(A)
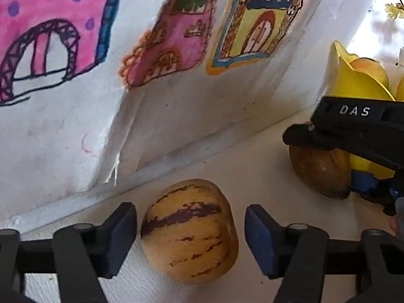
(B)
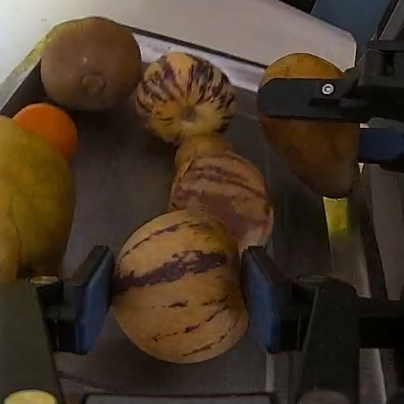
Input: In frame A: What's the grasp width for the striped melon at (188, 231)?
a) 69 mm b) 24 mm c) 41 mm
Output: c) 41 mm
